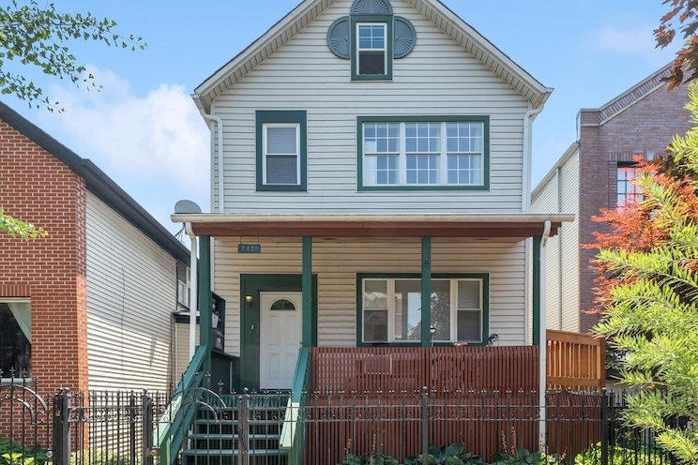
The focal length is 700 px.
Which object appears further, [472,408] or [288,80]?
[288,80]

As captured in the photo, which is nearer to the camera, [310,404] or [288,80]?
[310,404]

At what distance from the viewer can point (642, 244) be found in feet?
47.6

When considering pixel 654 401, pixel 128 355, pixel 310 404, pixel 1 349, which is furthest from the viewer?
pixel 128 355

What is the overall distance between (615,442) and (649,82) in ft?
49.1

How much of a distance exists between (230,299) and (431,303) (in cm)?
403

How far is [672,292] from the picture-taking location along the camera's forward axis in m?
4.91

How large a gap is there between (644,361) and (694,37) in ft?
18.5

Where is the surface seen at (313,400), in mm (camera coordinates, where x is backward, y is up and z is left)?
(-10794, -2624, 547)

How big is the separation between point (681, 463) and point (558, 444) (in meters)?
1.99

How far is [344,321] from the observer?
14036mm

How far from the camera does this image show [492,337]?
13763 millimetres

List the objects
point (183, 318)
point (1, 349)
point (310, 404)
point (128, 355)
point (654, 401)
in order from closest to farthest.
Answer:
1. point (654, 401)
2. point (310, 404)
3. point (1, 349)
4. point (128, 355)
5. point (183, 318)

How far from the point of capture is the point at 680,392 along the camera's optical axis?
480 cm

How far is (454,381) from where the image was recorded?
439 inches

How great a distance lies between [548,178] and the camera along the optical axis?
2441 cm

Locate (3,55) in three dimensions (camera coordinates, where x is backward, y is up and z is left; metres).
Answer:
(-11.68, 2.87, 5.61)

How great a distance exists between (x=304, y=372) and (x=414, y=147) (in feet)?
18.4

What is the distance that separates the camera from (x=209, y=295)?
39.1 feet

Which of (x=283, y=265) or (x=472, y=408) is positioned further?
(x=283, y=265)

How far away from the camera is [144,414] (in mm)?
8156

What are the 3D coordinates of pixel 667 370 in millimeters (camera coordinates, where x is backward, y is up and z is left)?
(-4596, -932, -2146)

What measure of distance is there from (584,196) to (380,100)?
331 inches
